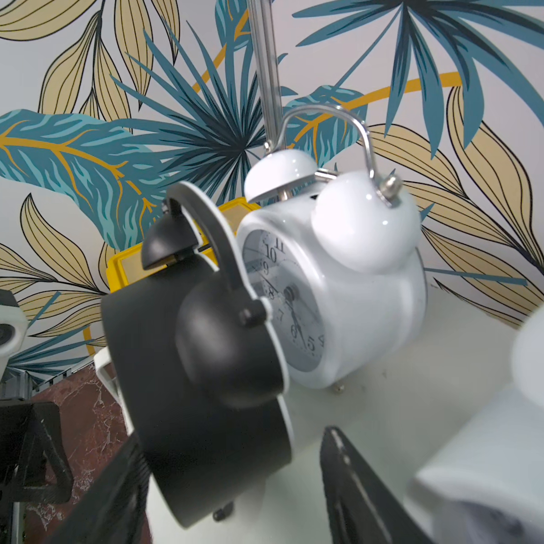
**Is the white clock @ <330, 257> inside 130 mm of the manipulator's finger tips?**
Yep.

